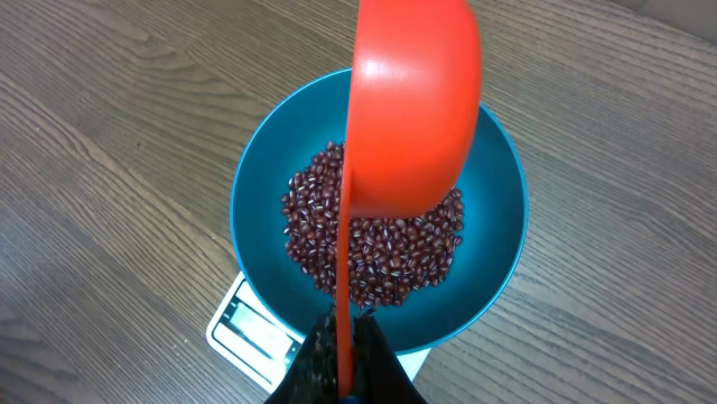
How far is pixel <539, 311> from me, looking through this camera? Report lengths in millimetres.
The camera sees pixel <539, 311> at a depth of 273 mm.
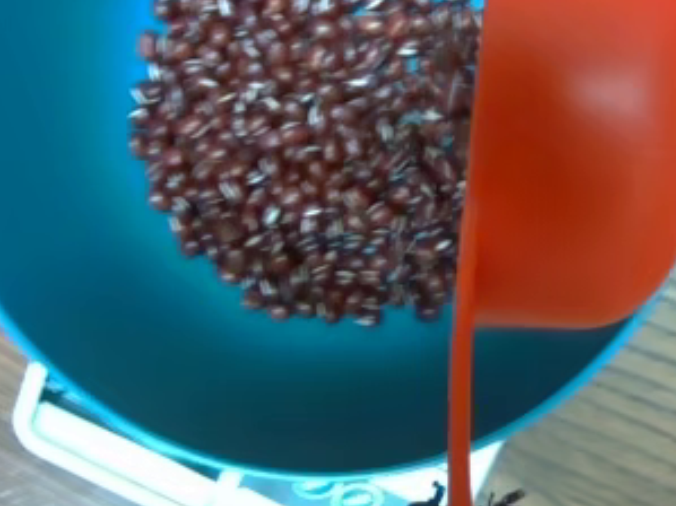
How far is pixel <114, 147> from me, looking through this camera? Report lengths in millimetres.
The camera sees pixel <114, 147> at a depth of 211 mm.
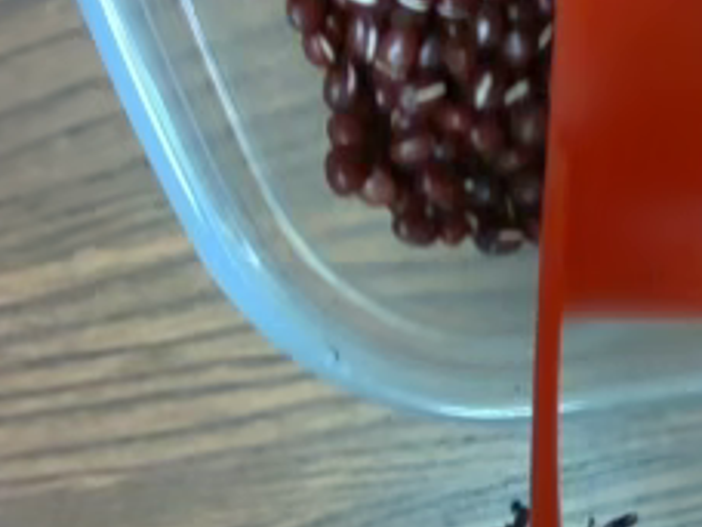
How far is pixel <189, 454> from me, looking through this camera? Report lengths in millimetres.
The camera sees pixel <189, 454> at a depth of 241 mm.
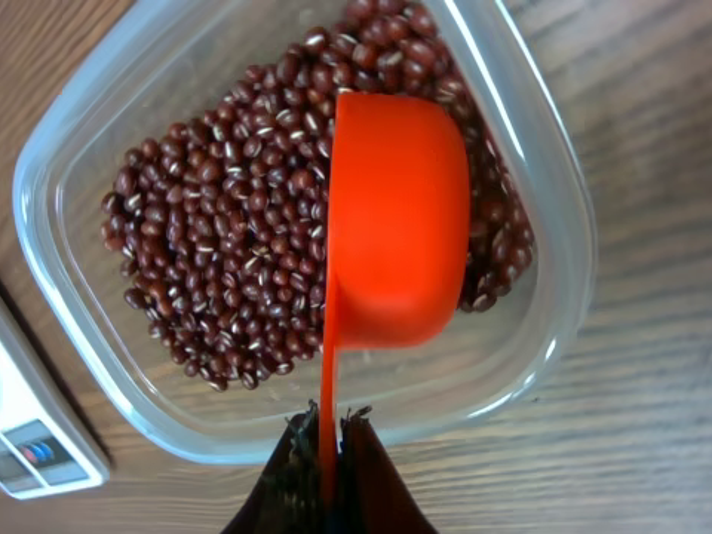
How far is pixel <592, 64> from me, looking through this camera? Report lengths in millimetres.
The camera sees pixel <592, 64> at a depth of 136 mm.
